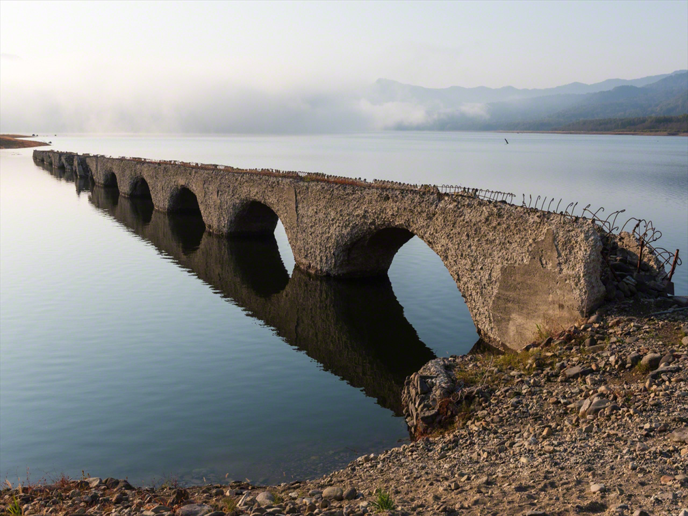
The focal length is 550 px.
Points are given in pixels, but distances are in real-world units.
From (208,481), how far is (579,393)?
797 centimetres

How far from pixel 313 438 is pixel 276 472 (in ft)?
5.42

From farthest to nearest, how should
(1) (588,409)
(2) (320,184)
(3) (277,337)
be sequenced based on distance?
(2) (320,184) → (3) (277,337) → (1) (588,409)

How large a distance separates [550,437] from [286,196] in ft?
67.8

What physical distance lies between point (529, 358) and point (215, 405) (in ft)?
27.4

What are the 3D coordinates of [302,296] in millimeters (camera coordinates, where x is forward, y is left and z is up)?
(25297, 1930, -1780)

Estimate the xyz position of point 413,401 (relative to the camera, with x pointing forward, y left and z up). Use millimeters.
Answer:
(13547, -1713, -3553)

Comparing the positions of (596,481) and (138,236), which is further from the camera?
(138,236)

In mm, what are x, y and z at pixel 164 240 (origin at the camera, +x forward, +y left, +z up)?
(38219, 12582, 1222)

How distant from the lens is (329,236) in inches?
1005

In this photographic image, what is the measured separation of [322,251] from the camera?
26312 millimetres

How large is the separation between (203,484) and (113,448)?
301 cm

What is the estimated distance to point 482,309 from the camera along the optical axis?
1767cm

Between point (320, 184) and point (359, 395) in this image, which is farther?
point (320, 184)

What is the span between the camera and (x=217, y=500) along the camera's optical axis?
9.49m

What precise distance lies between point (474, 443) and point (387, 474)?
1.90m

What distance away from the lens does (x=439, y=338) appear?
1977 centimetres

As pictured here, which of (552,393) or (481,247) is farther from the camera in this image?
(481,247)

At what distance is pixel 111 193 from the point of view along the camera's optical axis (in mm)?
65000

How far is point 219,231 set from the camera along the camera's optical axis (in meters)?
37.9

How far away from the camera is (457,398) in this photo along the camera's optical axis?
12617 mm

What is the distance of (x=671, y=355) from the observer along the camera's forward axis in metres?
11.7

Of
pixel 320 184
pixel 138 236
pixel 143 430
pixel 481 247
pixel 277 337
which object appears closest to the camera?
pixel 143 430
